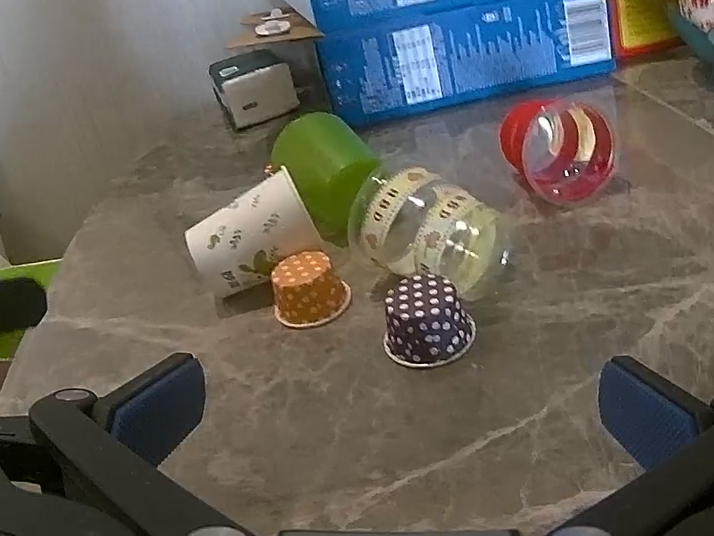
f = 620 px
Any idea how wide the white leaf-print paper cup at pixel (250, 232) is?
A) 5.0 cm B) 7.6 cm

A

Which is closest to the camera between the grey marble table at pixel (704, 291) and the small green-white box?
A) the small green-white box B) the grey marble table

B

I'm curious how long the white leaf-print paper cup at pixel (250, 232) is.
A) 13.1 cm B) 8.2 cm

B

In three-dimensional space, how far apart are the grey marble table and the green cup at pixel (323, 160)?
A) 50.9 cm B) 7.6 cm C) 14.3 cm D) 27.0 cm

D

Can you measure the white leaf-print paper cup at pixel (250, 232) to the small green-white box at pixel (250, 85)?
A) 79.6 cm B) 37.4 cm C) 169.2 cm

B

